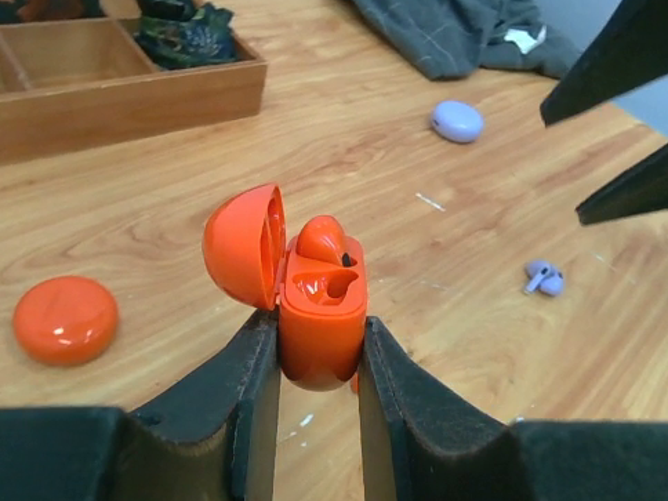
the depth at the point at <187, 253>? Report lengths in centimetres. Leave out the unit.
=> 33.6
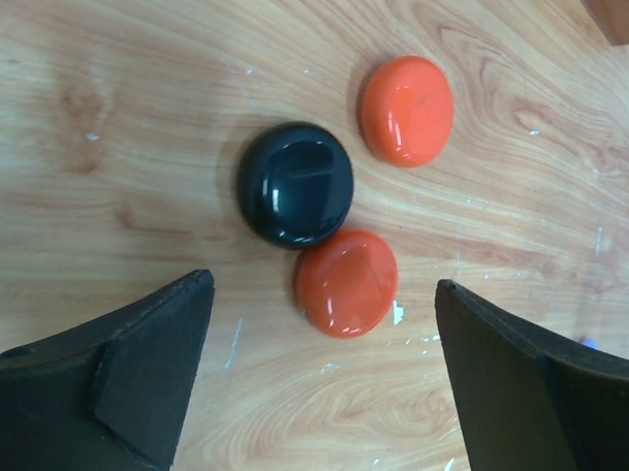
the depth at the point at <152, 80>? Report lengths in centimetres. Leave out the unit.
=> 13.3
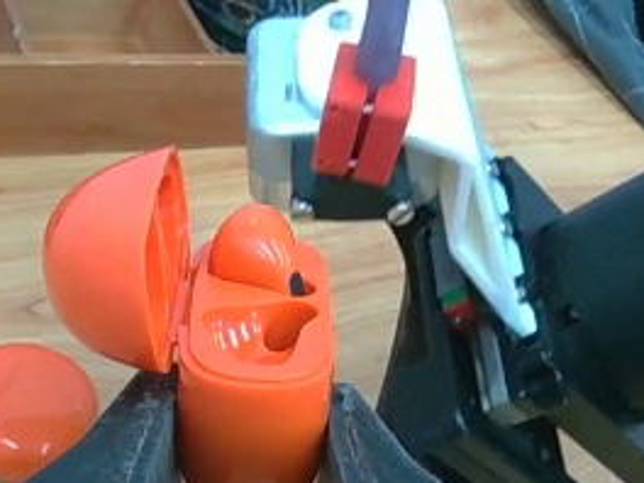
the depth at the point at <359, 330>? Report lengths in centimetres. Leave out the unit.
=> 39.9
